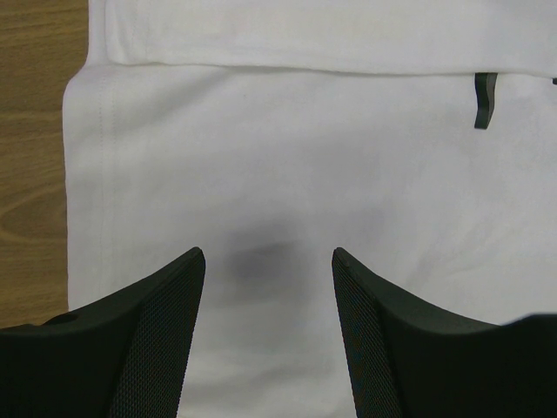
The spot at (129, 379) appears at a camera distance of 76 millimetres.
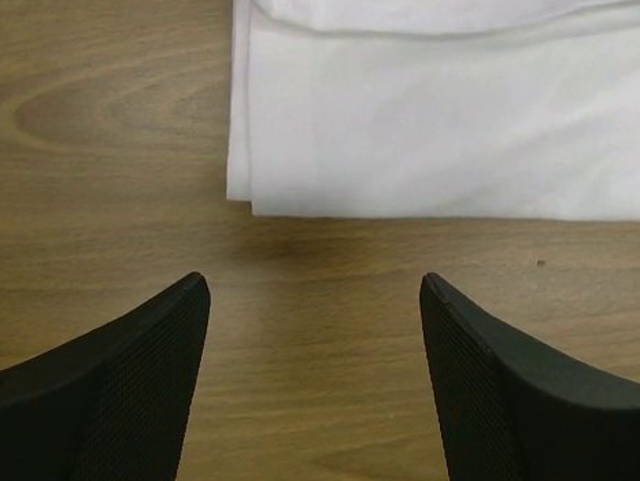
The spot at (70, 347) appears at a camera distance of 95 millimetres.
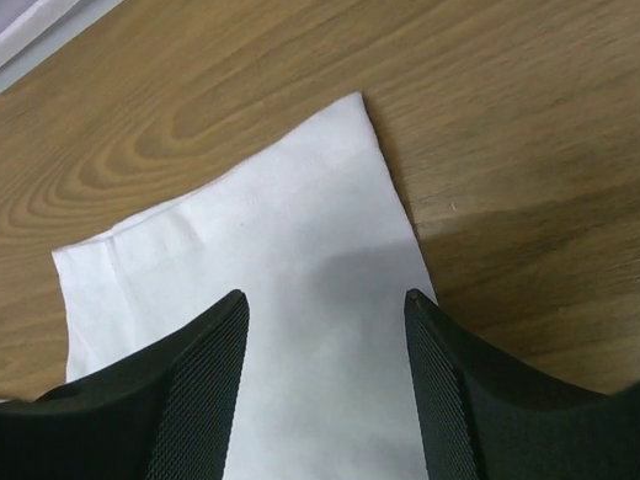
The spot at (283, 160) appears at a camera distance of 172 millimetres.
